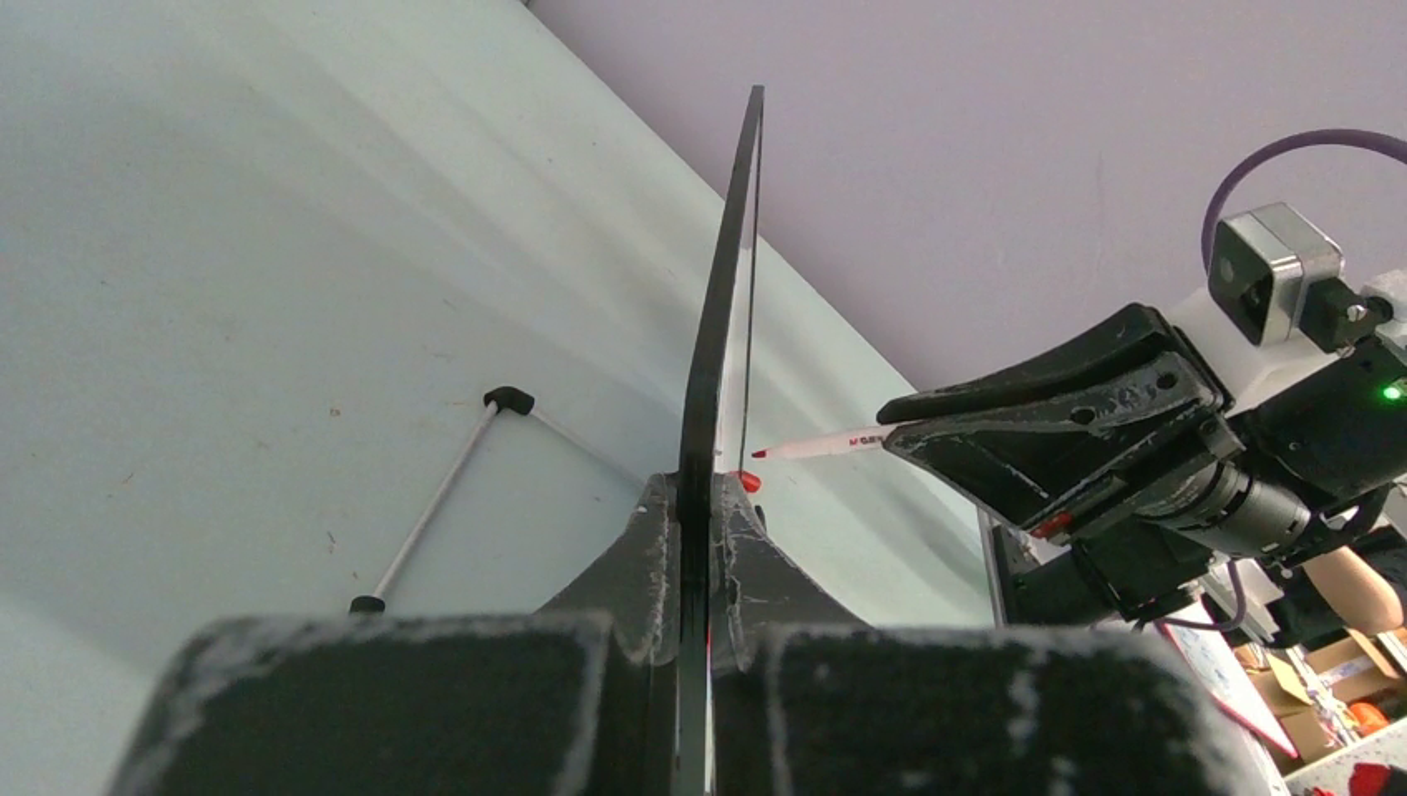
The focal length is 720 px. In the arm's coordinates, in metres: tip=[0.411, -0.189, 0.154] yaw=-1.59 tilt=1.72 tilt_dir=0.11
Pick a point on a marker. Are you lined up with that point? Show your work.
Marker: pixel (861, 438)
Where the gripper would land if lowered straight down: (398, 754)
Offset right in the image ≈ 0.123 m
Offset up in the image ≈ 0.137 m
Image right, in the arm's axes = (cos(yaw), sin(yaw)) = (cos(-1.59), sin(-1.59)) = (-0.019, -1.000)
Image up, in the arm's axes = (-sin(yaw), cos(yaw)) = (1.000, -0.019)
Move = offset right × image right + offset up × image up = 0.123 × (-0.019, -1.000) + 0.137 × (1.000, -0.019) = (0.135, -0.126) m
Target = tip + move = (0.411, -0.189) + (0.135, -0.126) = (0.546, -0.315) m
Length of the move = √(0.135² + (-0.126)²) = 0.185 m
Lined up (within 0.02 m)? 0.185 ≥ 0.02, so no
